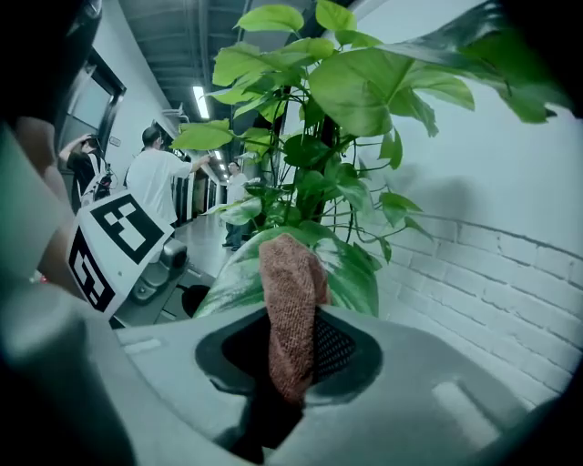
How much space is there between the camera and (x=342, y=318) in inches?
2.77

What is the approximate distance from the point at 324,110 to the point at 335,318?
0.164 m

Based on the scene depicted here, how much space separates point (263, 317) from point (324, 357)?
50 millimetres

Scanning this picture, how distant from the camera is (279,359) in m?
0.072

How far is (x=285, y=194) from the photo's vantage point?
314 millimetres

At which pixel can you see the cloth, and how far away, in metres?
(289, 291), 0.085 metres

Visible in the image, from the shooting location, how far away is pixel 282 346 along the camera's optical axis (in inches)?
2.86

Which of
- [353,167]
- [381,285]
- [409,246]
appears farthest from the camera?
[381,285]

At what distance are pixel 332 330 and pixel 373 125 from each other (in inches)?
7.35

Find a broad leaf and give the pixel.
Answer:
(351,268)

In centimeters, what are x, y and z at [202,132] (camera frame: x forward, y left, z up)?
(29.1, 24.9, 27.9)

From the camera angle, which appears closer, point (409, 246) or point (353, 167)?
point (353, 167)

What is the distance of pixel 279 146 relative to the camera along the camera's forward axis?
15.03 inches

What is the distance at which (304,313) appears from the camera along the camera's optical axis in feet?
0.259

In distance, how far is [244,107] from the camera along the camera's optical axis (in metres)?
0.311

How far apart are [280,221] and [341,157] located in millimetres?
259

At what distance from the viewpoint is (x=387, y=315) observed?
441 mm

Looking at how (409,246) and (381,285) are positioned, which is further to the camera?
(381,285)

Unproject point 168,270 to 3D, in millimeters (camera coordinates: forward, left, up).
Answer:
(95, 110, -34)
